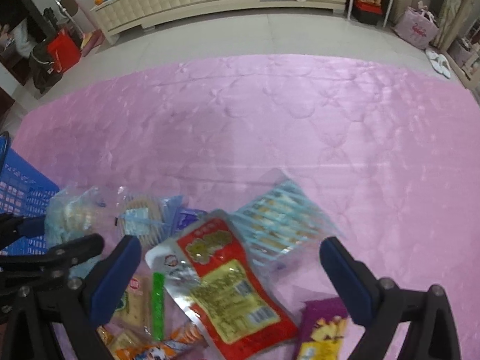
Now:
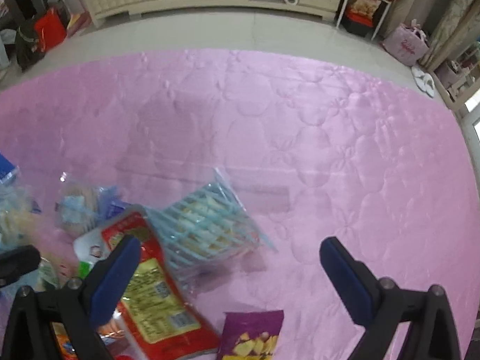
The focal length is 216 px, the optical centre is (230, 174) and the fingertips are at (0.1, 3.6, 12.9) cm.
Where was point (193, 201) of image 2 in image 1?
[269, 200]
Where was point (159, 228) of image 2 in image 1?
[241, 229]
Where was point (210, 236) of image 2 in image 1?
[290, 232]
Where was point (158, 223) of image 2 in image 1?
[239, 225]
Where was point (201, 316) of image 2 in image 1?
[281, 309]
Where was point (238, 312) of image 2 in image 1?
[315, 300]
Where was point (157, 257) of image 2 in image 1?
[238, 258]
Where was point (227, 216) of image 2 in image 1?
[303, 211]
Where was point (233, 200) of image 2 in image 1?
[305, 196]
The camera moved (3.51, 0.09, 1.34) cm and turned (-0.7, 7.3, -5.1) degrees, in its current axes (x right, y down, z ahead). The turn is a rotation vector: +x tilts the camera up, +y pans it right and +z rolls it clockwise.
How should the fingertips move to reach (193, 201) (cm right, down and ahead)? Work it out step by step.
In image 1: (269, 200)
Lens distortion: small
Without the rotation = (269, 200) rotated by (0.7, -7.3, 5.1) degrees = (239, 199)
Disparity in x = 239 - 193 = 46 px
Pixels from centre = 239 - 230 = 9 px
Depth = (focal length × move right - pixels from centre × move ahead) / disparity = (216 × 3.51 - 9 × 1.34) / 46 = (758.16 - 12.06) / 46 = 746.1 / 46 = 16.2 cm
Right of the camera = (x - centre x) × depth / focal length = (193 - 230) × 16.2 / 216 = -2.8 cm
Down from the camera = (y - centre y) × depth / focal length = (201 - 174) × 16.2 / 216 = 2.0 cm
Offset = (right, down, depth) - fingertips = (-2.8, 2.0, 16.2) - (0.1, 3.6, 12.9) = (-2.9, -1.6, 3.3) cm
Would the fingertips close on that exact spot? no
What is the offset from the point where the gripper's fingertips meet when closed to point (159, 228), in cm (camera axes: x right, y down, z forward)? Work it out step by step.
In image 1: (241, 229)
Lens distortion: too large to triangulate
Depth ≈ 15.2 cm
Right of the camera ≈ -5.3 cm
Down from the camera ≈ 4.0 cm
Offset = (right, down, depth) - fingertips = (-5.3, 4.0, 15.2) - (0.1, 3.6, 12.9) = (-5.4, 0.4, 2.3) cm
Would the fingertips close on that exact spot? no
